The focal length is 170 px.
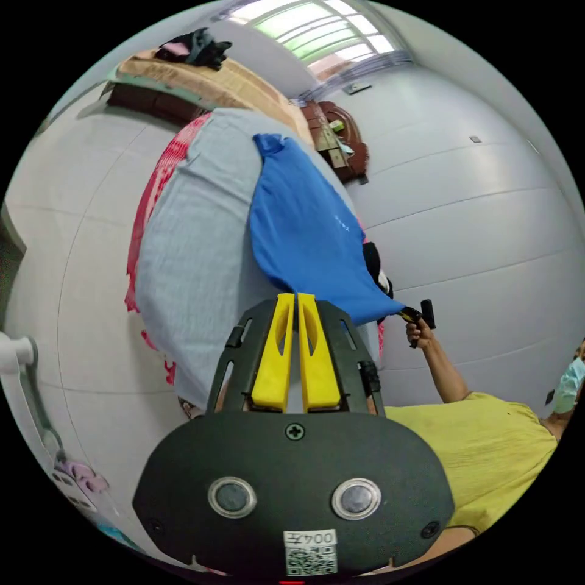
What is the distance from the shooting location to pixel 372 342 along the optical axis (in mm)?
776

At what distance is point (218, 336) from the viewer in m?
0.215

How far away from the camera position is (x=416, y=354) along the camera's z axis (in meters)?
0.955

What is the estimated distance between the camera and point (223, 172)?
26.1cm

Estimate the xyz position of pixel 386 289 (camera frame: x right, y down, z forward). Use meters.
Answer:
(0.498, -0.048, 0.875)

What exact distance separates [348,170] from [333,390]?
1803 mm

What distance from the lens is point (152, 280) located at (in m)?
0.158

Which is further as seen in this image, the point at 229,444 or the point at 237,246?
the point at 237,246

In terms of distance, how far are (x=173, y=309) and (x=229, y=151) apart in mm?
353

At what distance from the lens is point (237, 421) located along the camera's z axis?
47 mm

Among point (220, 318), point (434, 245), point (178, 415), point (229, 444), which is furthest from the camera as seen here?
point (434, 245)

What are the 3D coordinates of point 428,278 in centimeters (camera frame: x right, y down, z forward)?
(90.2, -13.4, 95.7)

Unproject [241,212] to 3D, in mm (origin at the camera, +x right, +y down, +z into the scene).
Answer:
(-103, -159, 286)

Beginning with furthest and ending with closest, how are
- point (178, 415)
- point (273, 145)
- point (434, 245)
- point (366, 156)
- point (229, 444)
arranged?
point (366, 156) → point (434, 245) → point (178, 415) → point (273, 145) → point (229, 444)

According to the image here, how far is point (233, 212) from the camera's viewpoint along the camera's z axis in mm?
272

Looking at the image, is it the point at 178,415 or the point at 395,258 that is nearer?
the point at 178,415

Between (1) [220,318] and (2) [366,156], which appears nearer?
(1) [220,318]

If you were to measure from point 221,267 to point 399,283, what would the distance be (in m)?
1.198

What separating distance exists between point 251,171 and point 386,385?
1401mm

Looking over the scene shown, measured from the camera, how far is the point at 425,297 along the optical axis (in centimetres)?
96.3

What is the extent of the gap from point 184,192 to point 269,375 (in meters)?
0.281

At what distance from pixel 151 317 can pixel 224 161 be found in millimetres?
318

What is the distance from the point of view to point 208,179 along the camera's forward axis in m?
0.233
